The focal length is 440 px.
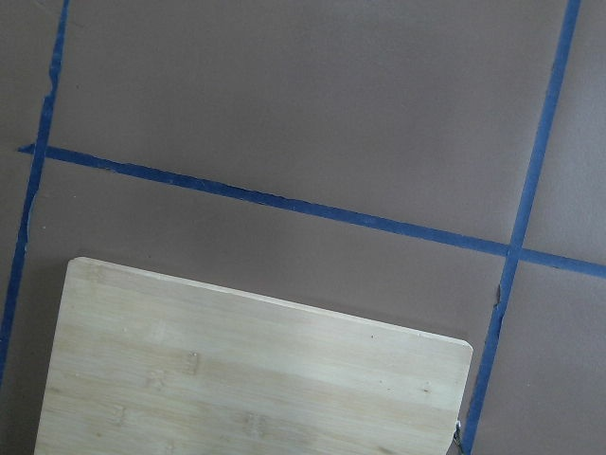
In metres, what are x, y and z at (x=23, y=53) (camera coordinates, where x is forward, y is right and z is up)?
(0.367, -0.237, 0.145)

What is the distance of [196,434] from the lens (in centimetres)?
35.8

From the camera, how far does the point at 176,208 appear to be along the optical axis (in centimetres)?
36.9

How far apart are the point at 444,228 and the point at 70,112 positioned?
32.8 centimetres

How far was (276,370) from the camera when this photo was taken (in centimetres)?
35.6

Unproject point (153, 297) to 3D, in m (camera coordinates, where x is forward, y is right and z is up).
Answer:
(0.357, -0.122, -0.058)

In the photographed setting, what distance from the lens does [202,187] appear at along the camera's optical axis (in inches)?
14.48

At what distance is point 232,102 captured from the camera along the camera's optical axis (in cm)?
36.4

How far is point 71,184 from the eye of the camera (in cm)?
37.1

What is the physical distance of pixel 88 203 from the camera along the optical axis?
37.1cm

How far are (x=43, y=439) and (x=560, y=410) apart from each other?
0.43 meters

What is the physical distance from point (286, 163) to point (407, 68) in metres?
0.13

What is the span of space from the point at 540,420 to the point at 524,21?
331mm

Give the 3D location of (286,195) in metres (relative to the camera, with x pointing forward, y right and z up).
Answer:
(0.366, -0.015, 0.025)

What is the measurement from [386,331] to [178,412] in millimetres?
183

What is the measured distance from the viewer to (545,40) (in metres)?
0.36

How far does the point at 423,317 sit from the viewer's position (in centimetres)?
36.7

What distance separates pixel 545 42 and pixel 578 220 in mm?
148
